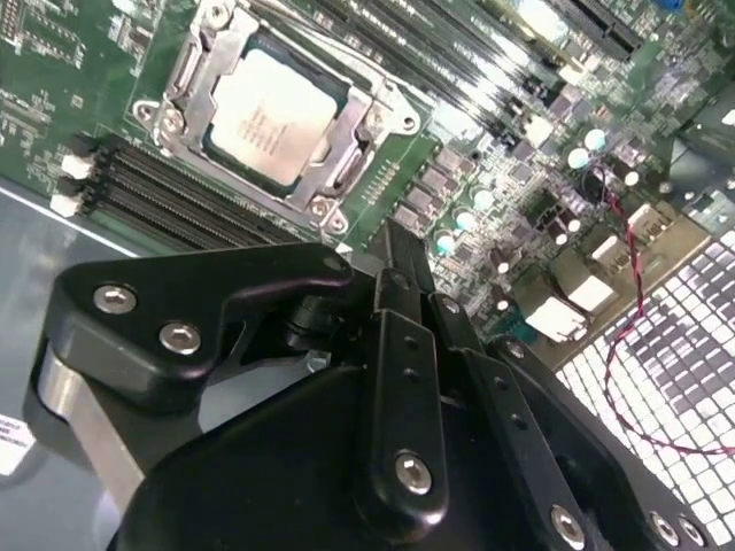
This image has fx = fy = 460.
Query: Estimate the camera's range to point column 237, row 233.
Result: 22.0 cm
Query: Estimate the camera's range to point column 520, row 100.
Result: 18.0 cm
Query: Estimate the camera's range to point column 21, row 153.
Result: 20.2 cm
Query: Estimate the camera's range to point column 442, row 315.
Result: 11.8 cm
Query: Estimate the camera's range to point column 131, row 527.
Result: 5.0 cm
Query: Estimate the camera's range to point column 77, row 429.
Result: 7.0 cm
